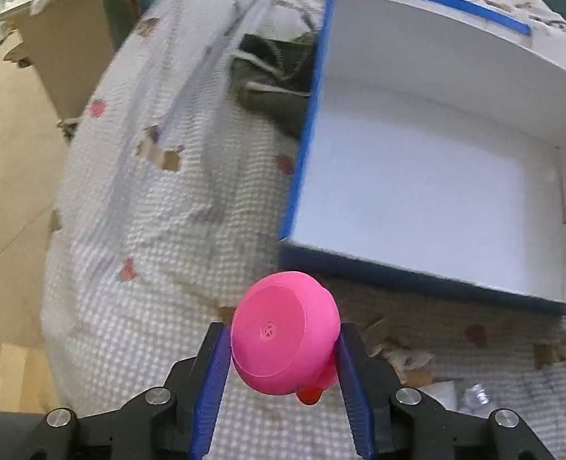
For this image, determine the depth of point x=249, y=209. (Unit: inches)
Maybe 12.8 inches.
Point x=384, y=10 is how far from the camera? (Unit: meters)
Its depth is about 0.247 meters.
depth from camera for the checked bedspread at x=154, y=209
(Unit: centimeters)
It's 31.4 centimeters away.
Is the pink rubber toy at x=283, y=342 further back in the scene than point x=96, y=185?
No
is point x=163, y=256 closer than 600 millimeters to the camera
Yes
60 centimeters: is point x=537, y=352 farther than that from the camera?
No
